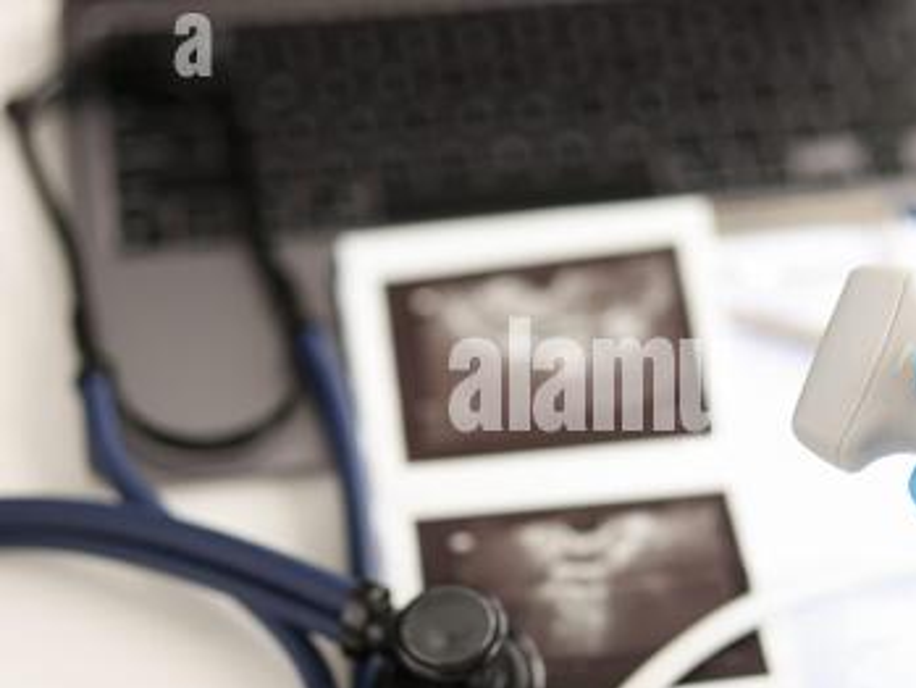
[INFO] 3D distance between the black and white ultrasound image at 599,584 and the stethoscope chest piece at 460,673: 6.7 centimetres
